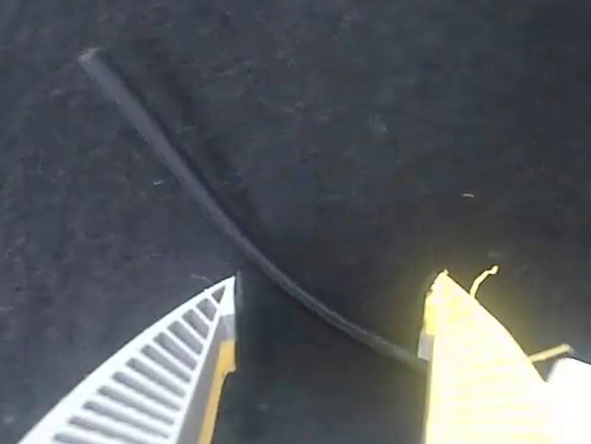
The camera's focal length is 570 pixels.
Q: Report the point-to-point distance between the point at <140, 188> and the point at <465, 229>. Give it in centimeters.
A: 8.0 centimeters
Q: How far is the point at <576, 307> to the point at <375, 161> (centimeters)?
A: 6.3 centimeters
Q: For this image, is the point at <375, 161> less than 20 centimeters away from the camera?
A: Yes
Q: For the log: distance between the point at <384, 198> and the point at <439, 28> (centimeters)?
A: 4.3 centimeters
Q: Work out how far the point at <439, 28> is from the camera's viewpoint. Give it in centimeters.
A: 13.9 centimeters
